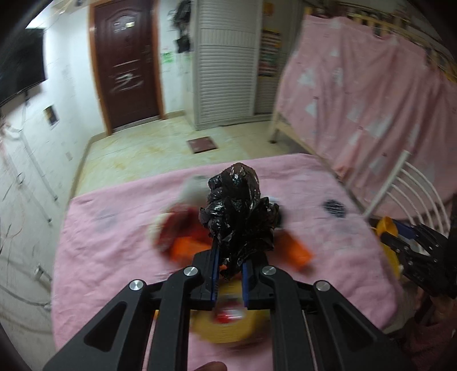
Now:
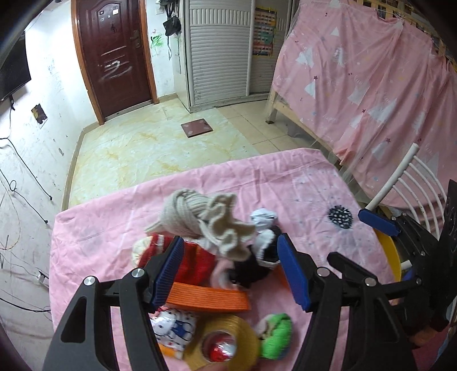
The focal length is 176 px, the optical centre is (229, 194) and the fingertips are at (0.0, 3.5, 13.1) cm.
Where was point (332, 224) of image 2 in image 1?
[328, 213]
